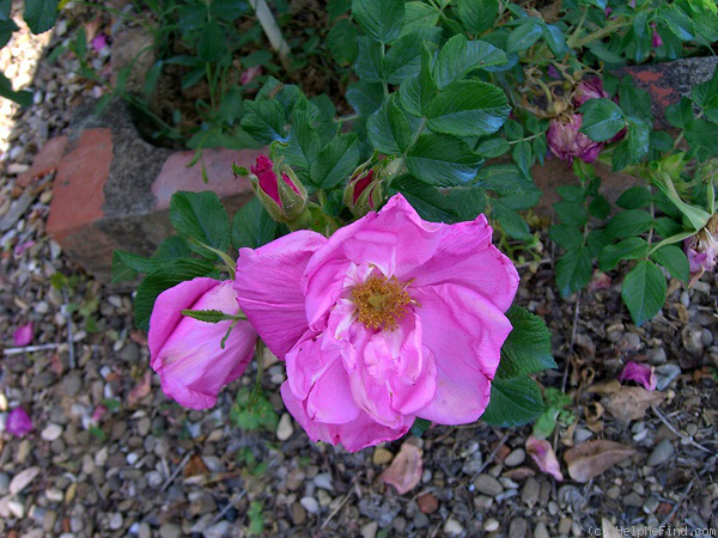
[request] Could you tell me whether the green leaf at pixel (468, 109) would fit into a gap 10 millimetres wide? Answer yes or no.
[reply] No
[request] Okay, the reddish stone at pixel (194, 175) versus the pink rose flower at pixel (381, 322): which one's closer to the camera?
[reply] The pink rose flower, by the look of it.
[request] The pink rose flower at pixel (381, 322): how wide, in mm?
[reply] It's about 92 millimetres across.
